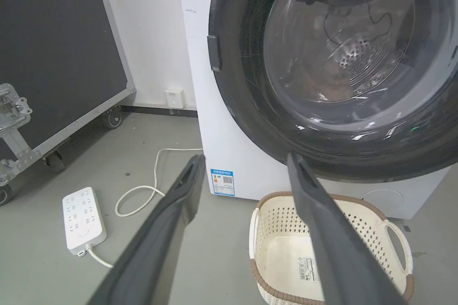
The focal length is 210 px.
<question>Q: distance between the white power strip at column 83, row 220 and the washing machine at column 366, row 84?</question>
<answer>The distance of the white power strip at column 83, row 220 from the washing machine at column 366, row 84 is about 85.6 cm.</answer>
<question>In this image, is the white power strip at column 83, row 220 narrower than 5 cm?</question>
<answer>No</answer>
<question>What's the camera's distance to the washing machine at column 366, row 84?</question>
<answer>The washing machine at column 366, row 84 lies at roughly 42.8 cm from the camera.</answer>
